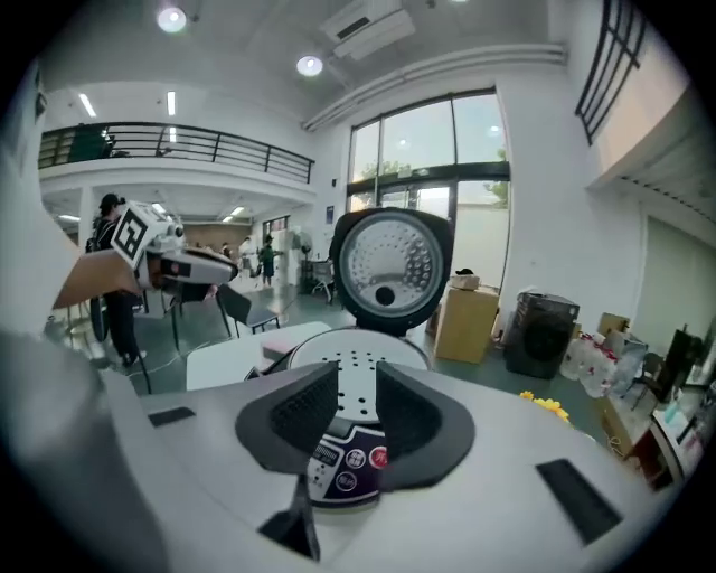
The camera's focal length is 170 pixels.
which nearer pixel column 263, row 142 vs the raised lid at column 392, row 268 ... the raised lid at column 392, row 268
point-to-point distance pixel column 263, row 142–the raised lid at column 392, row 268 ... 497 centimeters
pixel column 516, row 273 z distance from camera ... 194 centimeters
true distance pixel column 209, row 281 to pixel column 444, row 227 ... 40 centimeters
pixel column 286, row 279 depth ... 498 centimeters
pixel column 209, row 281 camera range ... 19 centimeters
pixel column 283, row 179 camera range ... 369 centimeters
spatial distance pixel column 516, row 273 to pixel column 286, row 279 ... 543 centimeters
